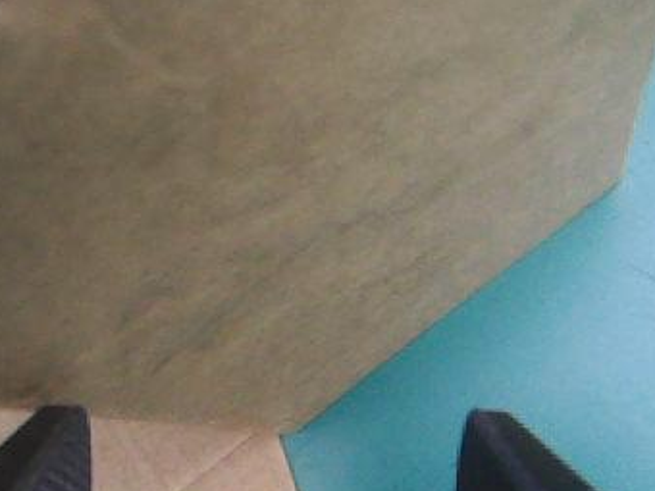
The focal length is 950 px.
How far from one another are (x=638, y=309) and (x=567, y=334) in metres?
0.016

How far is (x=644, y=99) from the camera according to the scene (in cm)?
22.6

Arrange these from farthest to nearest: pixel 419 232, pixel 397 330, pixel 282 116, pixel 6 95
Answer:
pixel 397 330
pixel 419 232
pixel 282 116
pixel 6 95

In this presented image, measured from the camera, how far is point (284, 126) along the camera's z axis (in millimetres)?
96

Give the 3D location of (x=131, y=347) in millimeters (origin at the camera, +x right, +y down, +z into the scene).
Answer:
(-25, 13, 121)

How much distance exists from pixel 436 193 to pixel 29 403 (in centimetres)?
6.6

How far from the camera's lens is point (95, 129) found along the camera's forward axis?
77mm

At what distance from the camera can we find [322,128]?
10.2cm

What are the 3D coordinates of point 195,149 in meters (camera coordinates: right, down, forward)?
(-0.013, -0.009, 0.089)

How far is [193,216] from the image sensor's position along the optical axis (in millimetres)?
101

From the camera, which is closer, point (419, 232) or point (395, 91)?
point (395, 91)

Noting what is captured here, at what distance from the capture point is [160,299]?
114 millimetres

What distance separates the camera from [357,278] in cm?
15.5

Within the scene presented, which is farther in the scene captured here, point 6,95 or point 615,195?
point 615,195

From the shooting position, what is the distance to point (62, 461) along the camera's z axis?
0.104m

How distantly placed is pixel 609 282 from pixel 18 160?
0.171 m

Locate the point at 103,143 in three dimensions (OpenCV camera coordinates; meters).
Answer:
(-0.019, -0.009, 0.080)

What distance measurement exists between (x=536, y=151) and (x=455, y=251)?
0.030 m

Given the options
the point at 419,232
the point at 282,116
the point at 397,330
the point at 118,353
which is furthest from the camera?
the point at 397,330

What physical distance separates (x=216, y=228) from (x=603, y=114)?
0.085 meters

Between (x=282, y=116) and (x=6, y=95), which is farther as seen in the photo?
(x=282, y=116)

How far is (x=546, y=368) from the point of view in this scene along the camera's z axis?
0.219 meters

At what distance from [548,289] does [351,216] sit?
4.12 inches
